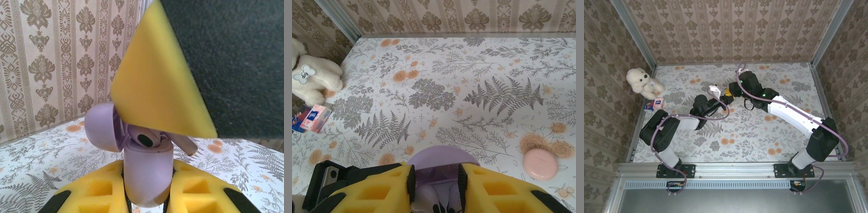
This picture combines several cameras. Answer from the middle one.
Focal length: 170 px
Seen from the wrist camera, the round pink case seen at <540, 164> is offset from the fingertips by 17 cm to the right.
Only counting the approach direction, the round pink case seen at <540, 164> is forward of the fingertip plane by 13 cm.
